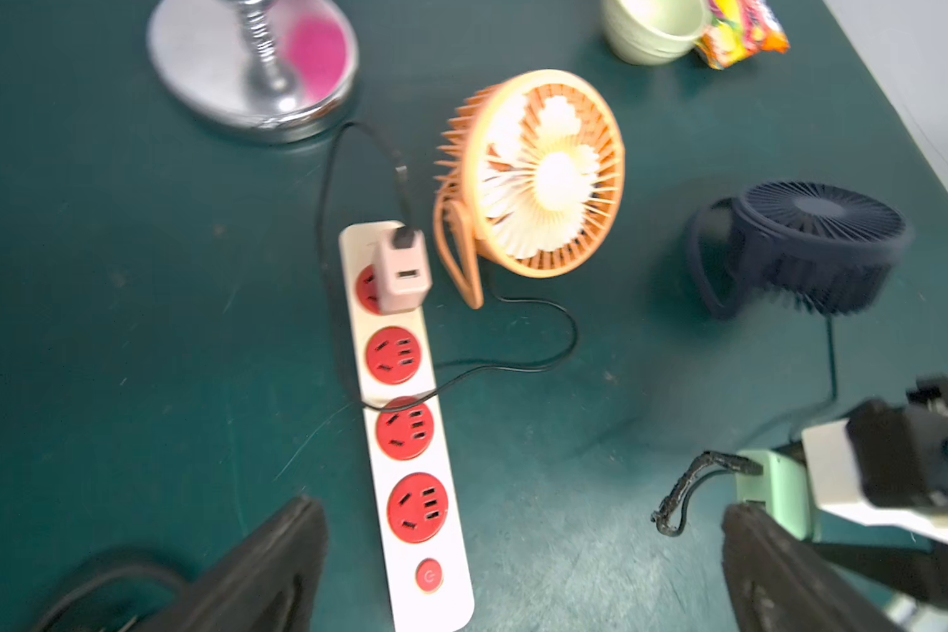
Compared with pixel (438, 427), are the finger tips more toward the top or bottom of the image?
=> The finger tips are closer to the bottom edge than pixel (438, 427).
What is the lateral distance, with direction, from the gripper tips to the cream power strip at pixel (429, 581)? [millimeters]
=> I'd say 55 mm to the left.
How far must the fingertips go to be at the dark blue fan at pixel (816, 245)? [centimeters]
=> It's 32.3 cm.
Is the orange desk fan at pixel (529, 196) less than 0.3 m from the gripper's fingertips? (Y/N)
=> Y
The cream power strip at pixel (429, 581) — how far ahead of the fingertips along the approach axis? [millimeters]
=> Something like 81 mm.
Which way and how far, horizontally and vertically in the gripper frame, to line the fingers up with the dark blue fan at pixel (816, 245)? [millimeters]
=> Move 220 mm to the right and 29 mm down.
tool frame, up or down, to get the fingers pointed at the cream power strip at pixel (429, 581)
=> It's down in the gripper's frame.
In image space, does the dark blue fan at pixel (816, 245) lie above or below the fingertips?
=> The dark blue fan at pixel (816, 245) appears above the fingertips in the picture.
